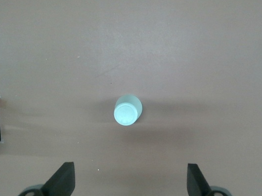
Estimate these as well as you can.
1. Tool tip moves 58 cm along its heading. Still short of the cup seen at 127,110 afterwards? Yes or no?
no
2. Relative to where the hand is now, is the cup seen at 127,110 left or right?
left
